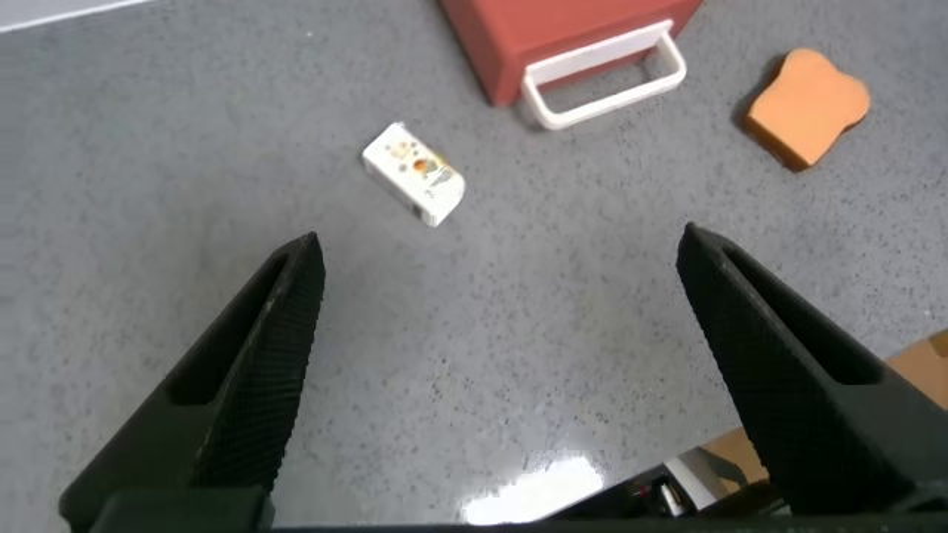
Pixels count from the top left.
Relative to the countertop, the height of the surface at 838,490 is thirty-three centimetres.
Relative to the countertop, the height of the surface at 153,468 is thirty-three centimetres.
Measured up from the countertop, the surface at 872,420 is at thirty-three centimetres.
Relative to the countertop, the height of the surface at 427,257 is zero centimetres.
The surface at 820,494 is thirty-two centimetres above the countertop.
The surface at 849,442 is thirty-three centimetres above the countertop.
